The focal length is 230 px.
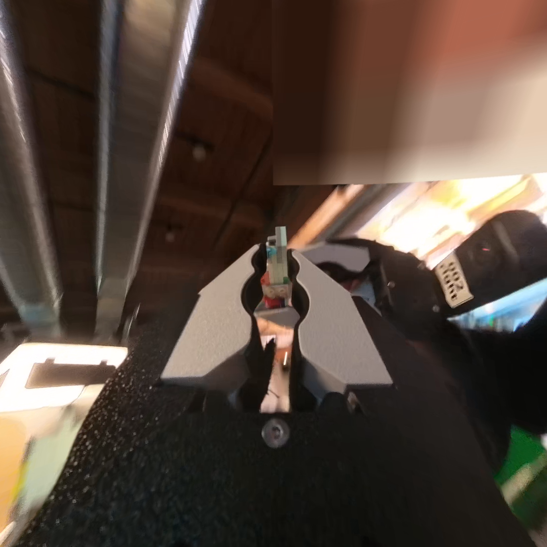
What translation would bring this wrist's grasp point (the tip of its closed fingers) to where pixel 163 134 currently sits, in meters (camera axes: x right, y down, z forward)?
(-0.787, -0.978, 1.492)

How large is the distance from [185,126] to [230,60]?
26.62 inches

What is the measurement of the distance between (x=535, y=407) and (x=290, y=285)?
0.877 feet

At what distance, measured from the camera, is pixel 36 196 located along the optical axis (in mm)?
1709

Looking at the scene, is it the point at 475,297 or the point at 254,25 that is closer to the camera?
the point at 475,297

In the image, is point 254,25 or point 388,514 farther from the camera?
point 254,25

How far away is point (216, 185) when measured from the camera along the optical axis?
2.795m

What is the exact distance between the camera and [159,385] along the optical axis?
6.2 cm

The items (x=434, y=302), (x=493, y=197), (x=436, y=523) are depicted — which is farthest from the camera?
(x=493, y=197)

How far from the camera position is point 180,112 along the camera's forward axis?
2.089 meters

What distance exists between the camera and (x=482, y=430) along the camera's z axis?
216mm

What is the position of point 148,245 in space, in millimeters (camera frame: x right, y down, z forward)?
(-1819, -405, 3349)

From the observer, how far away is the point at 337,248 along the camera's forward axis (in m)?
0.193

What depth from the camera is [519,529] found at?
41mm

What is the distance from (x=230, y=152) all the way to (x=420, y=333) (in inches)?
108.56

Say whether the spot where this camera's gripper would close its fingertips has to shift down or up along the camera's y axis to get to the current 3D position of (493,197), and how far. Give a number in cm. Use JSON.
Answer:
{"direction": "up", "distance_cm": 131.3}

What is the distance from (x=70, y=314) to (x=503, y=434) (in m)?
5.063

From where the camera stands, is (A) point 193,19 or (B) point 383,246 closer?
(B) point 383,246

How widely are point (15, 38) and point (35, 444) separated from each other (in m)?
1.799

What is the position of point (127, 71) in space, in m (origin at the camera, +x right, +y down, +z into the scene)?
(-0.840, -1.157, 1.317)

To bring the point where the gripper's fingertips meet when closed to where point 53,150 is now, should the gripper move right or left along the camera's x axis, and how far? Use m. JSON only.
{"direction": "left", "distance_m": 1.983}

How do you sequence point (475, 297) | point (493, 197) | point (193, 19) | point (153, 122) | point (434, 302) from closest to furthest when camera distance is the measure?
point (475, 297) → point (434, 302) → point (193, 19) → point (153, 122) → point (493, 197)

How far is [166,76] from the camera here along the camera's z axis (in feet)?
4.535

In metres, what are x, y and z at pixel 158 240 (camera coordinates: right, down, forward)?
(-1.664, -0.481, 3.322)

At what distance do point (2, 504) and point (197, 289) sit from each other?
4.378 metres

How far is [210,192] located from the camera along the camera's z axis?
110.72 inches

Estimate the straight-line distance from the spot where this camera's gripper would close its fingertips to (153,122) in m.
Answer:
1.911
